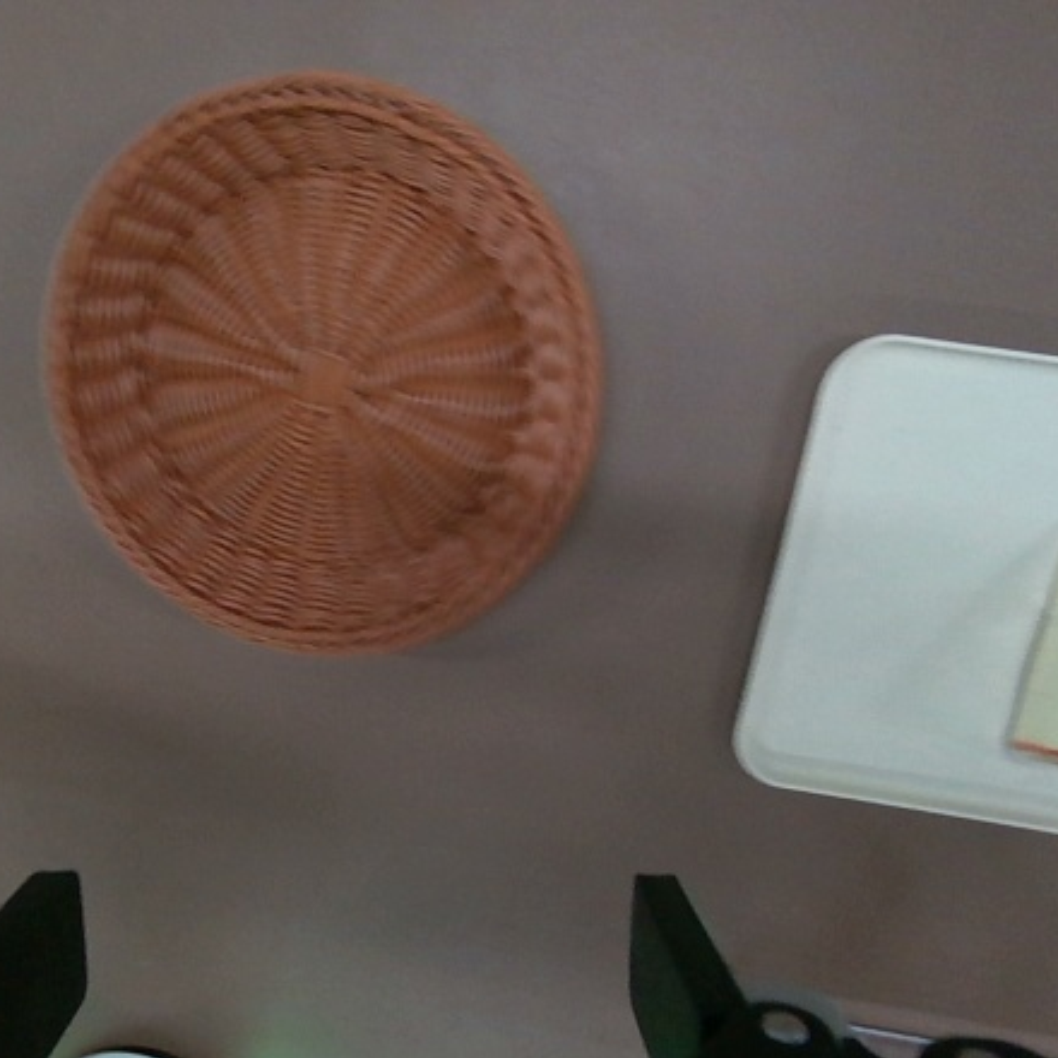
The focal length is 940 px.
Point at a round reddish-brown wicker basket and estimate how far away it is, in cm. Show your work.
Location: (323, 342)
Edge pixels: (323, 75), (323, 650)
Size in the image = 650 - 75 = 575 px
Physical size: about 29.0 cm
Depth = focal length * physical size / size in the image = 940 * 29.0 / 575 = 47.4 cm
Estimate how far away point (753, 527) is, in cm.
52.4
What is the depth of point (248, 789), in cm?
61.9
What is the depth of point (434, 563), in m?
0.529
